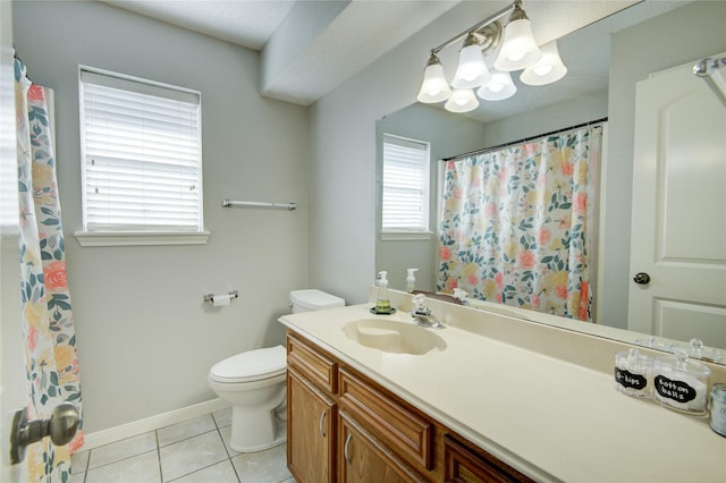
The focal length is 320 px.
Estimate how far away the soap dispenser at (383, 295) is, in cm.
166.4
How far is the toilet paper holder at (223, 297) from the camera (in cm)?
219.3
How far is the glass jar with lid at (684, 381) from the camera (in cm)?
76.7
